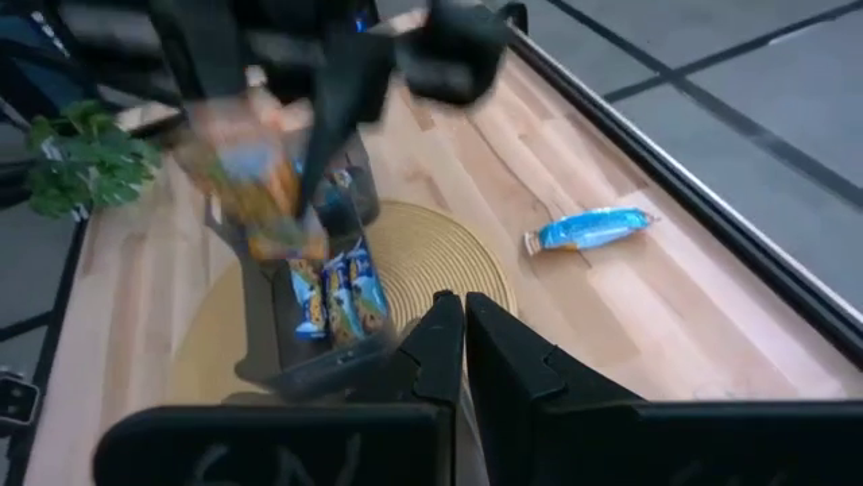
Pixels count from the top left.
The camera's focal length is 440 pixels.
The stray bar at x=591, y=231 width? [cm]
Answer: 3.7cm
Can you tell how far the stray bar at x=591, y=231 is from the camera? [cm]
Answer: 45.6cm
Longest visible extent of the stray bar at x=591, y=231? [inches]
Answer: 5.3in
